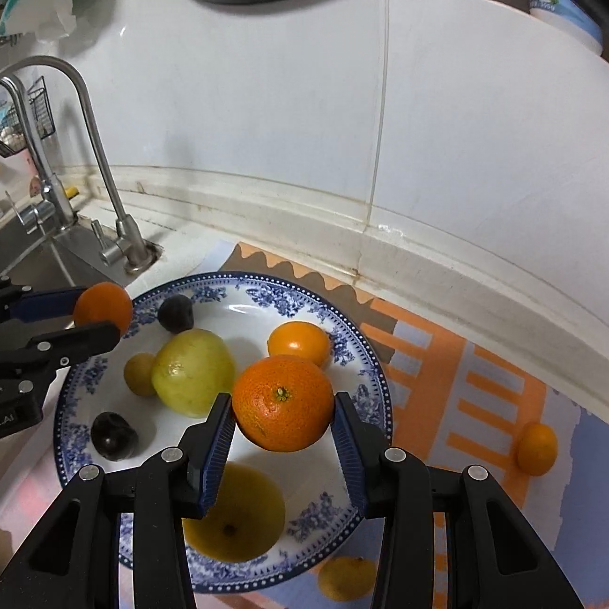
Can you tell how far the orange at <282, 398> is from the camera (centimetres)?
9.9 cm.
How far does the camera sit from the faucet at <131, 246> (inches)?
10.5 in.
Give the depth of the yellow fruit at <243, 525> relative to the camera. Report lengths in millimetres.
91 mm.
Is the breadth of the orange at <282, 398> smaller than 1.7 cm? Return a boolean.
False
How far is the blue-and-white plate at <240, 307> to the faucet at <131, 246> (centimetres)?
15.6 cm.
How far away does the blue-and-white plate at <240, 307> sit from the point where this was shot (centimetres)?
21.1 cm.
